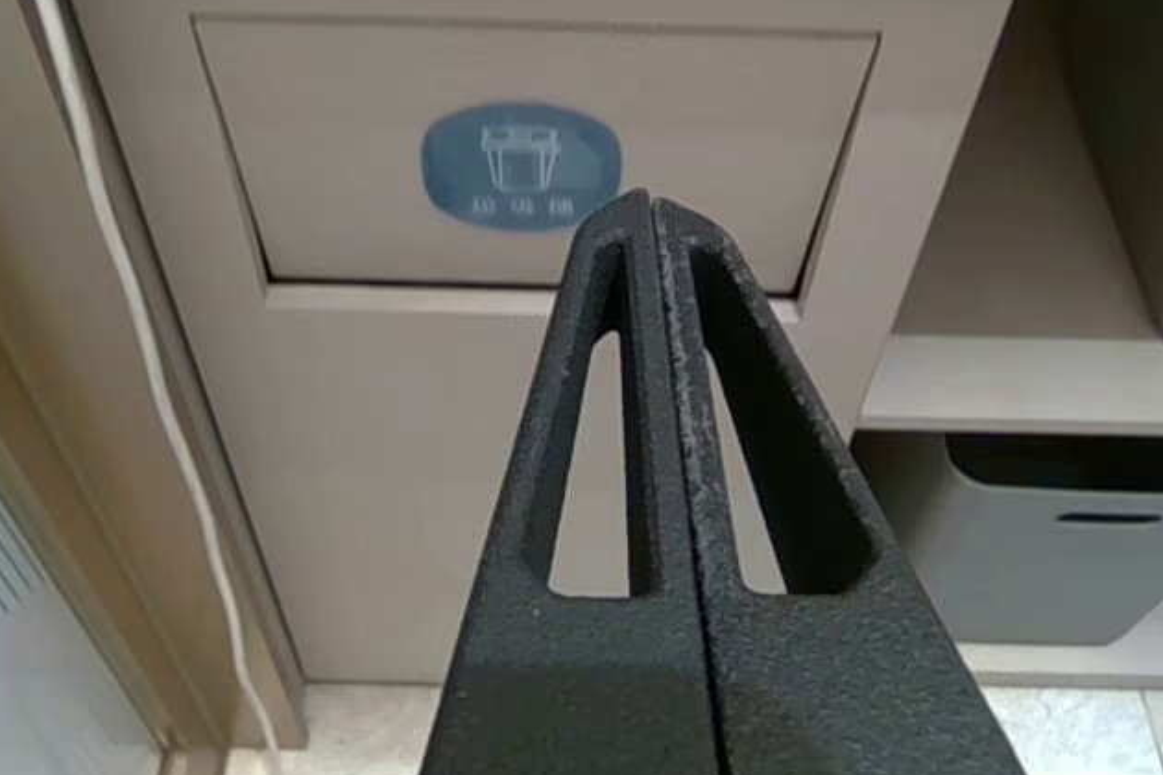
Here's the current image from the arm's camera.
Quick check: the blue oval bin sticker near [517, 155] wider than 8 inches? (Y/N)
N
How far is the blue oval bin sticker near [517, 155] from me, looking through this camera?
About 59.7 centimetres
